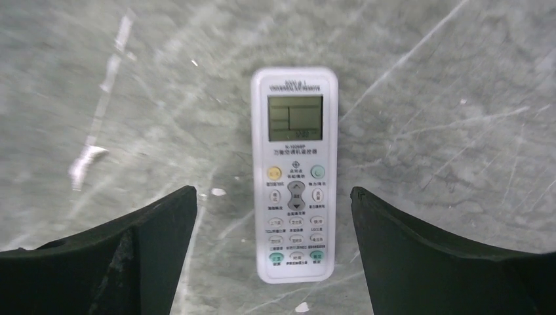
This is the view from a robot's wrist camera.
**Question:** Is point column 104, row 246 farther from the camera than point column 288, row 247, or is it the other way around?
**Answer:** point column 288, row 247

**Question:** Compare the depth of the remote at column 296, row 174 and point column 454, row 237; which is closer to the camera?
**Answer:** point column 454, row 237

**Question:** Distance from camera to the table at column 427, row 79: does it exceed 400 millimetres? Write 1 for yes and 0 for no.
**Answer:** 0

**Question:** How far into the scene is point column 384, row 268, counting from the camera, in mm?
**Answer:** 99

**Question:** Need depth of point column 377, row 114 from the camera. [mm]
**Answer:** 184

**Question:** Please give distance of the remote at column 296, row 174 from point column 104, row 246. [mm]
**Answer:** 109

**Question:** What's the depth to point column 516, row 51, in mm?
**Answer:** 183

